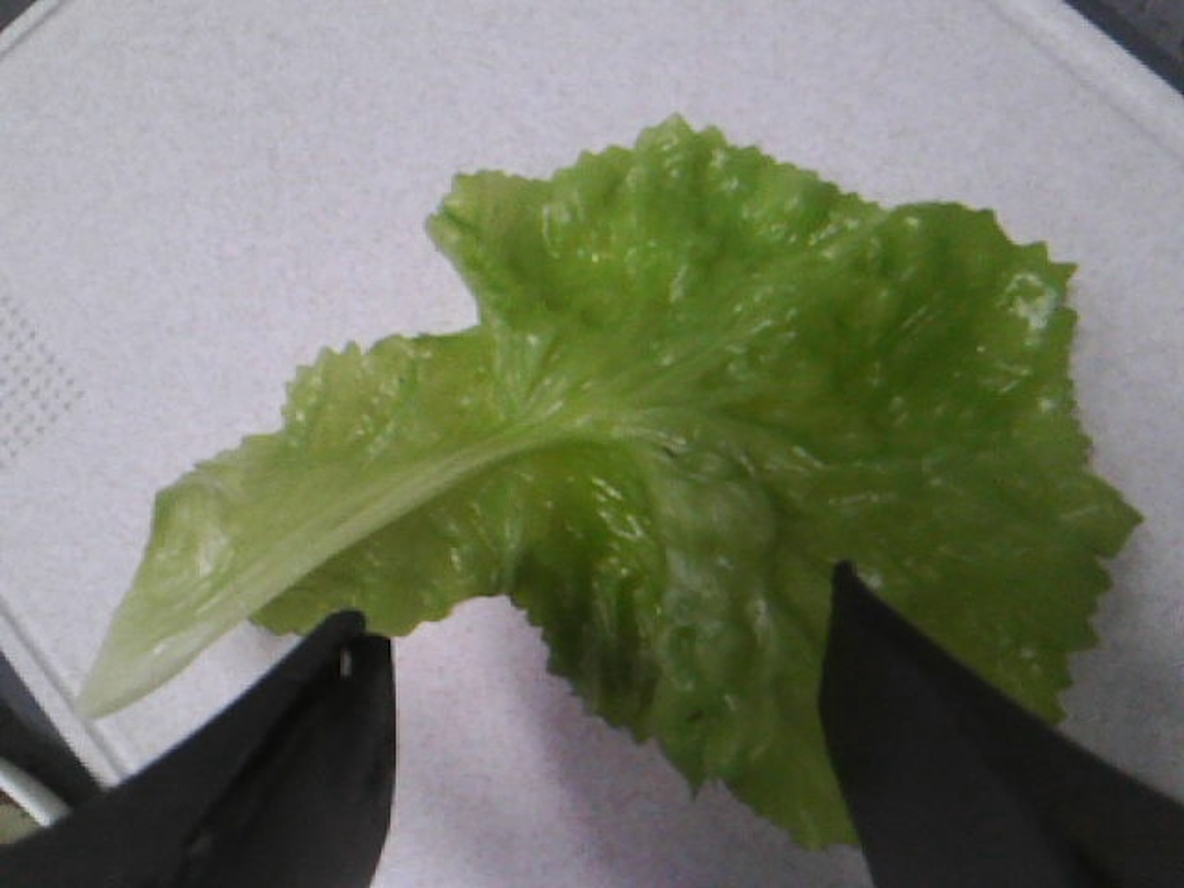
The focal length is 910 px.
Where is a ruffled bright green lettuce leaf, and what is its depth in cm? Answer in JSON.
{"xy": [737, 378], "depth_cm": 15.5}
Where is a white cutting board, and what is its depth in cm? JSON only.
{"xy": [224, 171], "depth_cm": 19.5}
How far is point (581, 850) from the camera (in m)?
0.16
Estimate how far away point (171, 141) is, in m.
0.20
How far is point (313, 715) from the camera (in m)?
0.09
